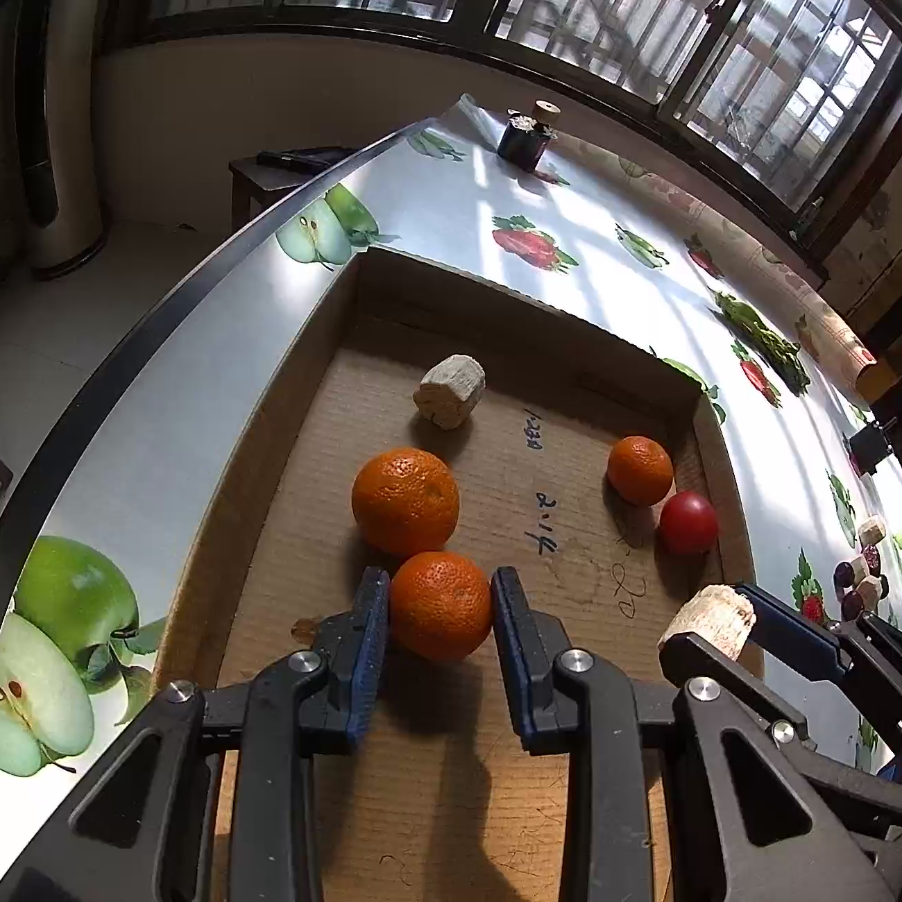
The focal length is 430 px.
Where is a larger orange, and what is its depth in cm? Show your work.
Position in the image: (405, 501)
Edges: (353, 515), (459, 489)
Size in pixels = √((459 - 353)² + (515 - 489)²) = 109 px
Physical size ≈ 3.5 cm
Distance = focal length · physical size / size in pixels = 430 · 3.5 / 109 = 13.8 cm
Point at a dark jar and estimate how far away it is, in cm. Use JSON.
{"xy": [524, 143], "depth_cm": 41.3}
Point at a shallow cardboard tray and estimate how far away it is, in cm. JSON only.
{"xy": [509, 300], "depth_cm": 19.1}
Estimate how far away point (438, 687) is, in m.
0.128
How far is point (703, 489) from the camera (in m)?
0.195
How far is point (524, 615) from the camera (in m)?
0.094
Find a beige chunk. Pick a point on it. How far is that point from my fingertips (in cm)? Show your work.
Where the fingertips would meet: at (439, 578), depth ≈ 13.1 cm
Beige chunk: at (450, 390), depth ≈ 16.3 cm
Forward = object depth - fingertip depth = 16.3 - 13.1 = 3.2 cm
Right of the fingertips ≈ 0.4 cm
Down from the fingertips ≈ -6.4 cm
Distance = √(forward² + right² + down²) = √(3.2² + 0.4² + (-6.4)²) = 7.2 cm
